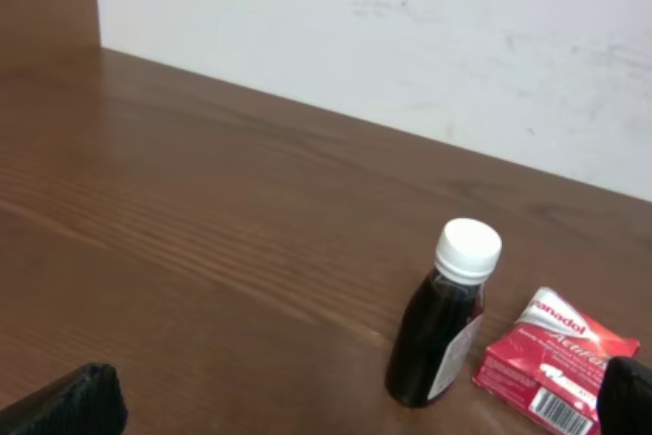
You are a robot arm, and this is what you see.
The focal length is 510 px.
**If the camera pans left, does the red box @ (542, 367) leave the frame later or earlier than whatever is at the centre right now?**
earlier

**If this photo were flipped top-to-bottom, on which side would the white cap @ (466, 253) appear, left or right?**
right

